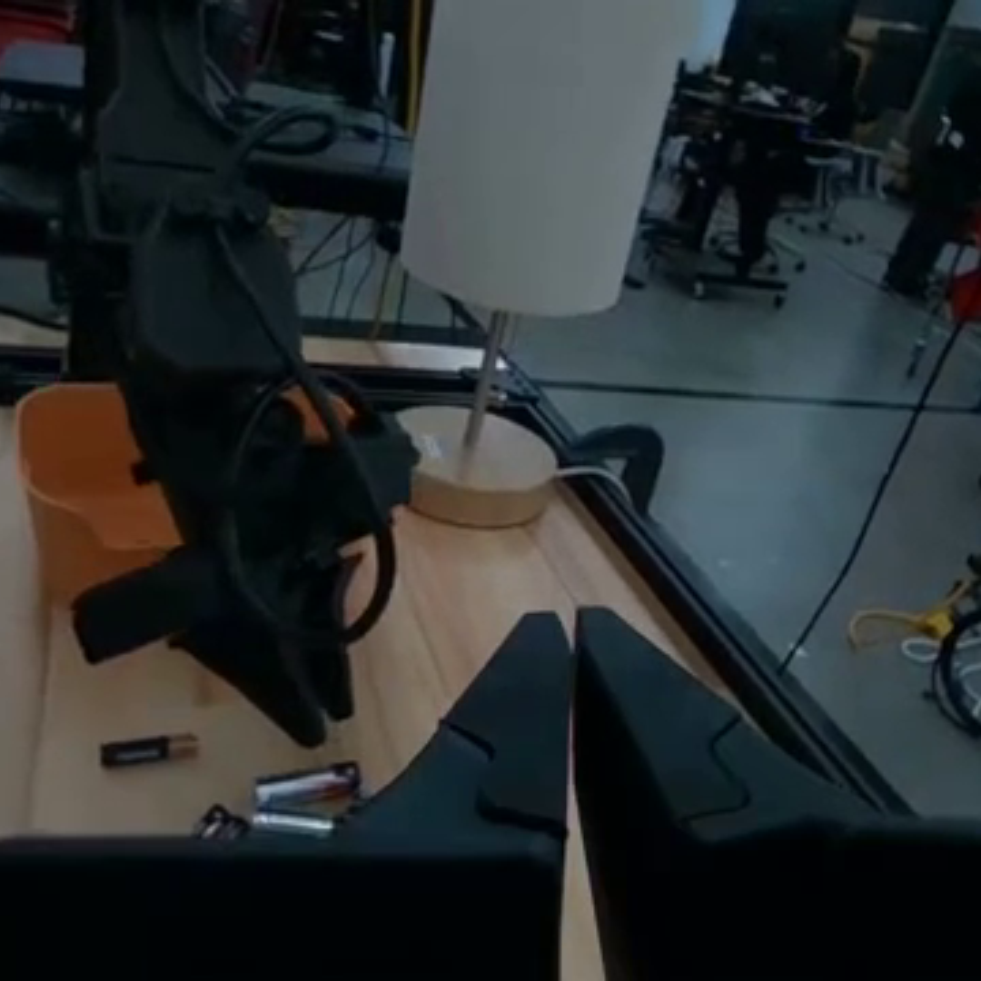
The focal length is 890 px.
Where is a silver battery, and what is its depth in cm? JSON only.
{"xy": [317, 786], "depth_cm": 41.1}
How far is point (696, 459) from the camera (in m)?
2.923
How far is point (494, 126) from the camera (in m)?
0.522
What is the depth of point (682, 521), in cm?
253.3
